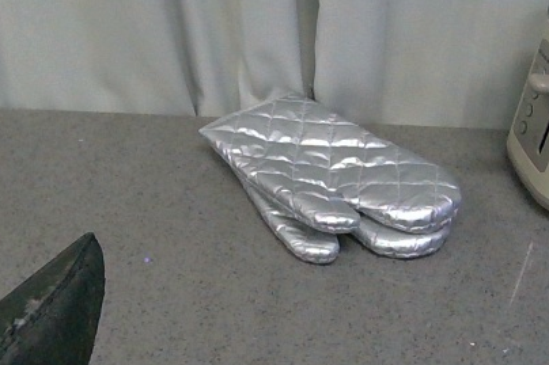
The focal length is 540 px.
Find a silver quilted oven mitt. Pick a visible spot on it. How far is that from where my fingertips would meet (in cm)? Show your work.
Where the fingertips would meet: pixel (327, 244), depth ~ 10.2 cm
Silver quilted oven mitt: pixel (314, 168), depth ~ 56.1 cm
Forward = object depth - fingertip depth = 56.1 - 10.2 = 45.9 cm
Right of the fingertips ~ 3.3 cm
Down from the fingertips ~ 0.5 cm
Total distance = sqrt(forward**2 + right**2 + down**2) = sqrt(45.9**2 + 3.3**2 + 0.5**2) = 46.0 cm
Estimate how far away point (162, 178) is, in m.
0.60
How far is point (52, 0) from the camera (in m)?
0.63
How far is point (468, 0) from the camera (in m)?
0.61
